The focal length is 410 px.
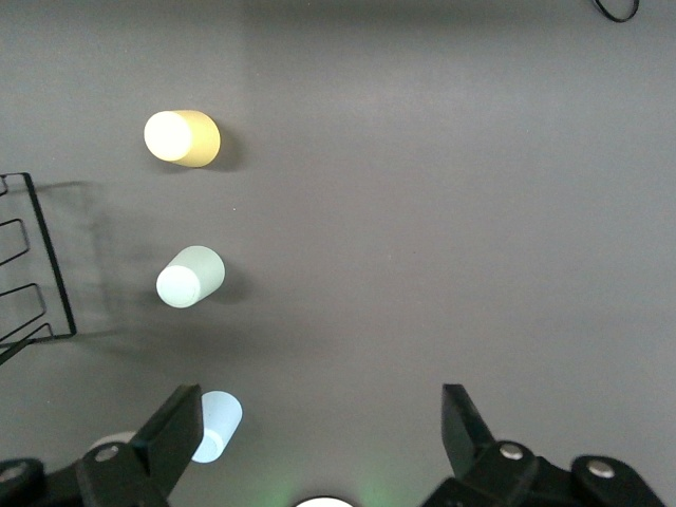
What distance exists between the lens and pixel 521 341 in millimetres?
643

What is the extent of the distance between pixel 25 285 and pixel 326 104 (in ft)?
1.686

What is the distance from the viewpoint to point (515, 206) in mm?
593

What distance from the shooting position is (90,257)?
0.592m

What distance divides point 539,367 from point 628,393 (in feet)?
0.546

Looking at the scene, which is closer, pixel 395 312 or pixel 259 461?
pixel 395 312

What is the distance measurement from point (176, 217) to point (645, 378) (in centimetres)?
78.4

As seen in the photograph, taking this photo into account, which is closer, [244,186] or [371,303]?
[244,186]

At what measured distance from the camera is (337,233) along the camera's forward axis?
595mm

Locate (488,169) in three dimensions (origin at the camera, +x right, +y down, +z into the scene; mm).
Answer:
(210, -122, 579)

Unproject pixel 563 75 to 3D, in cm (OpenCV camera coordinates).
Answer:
(30.4, -24.5, 55.3)

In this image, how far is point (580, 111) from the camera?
56.4 cm

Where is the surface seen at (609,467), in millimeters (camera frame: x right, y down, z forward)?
(63, 50, 95)

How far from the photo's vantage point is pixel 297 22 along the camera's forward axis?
528 millimetres

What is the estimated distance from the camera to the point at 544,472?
0.101 metres

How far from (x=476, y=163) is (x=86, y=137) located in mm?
542

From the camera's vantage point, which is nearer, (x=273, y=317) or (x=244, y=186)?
(x=244, y=186)

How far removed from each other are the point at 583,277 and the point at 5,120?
85.3 cm

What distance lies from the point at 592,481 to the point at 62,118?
67.1 centimetres

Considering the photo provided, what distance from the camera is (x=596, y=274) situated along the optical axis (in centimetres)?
62.1

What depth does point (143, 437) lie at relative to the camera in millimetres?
116
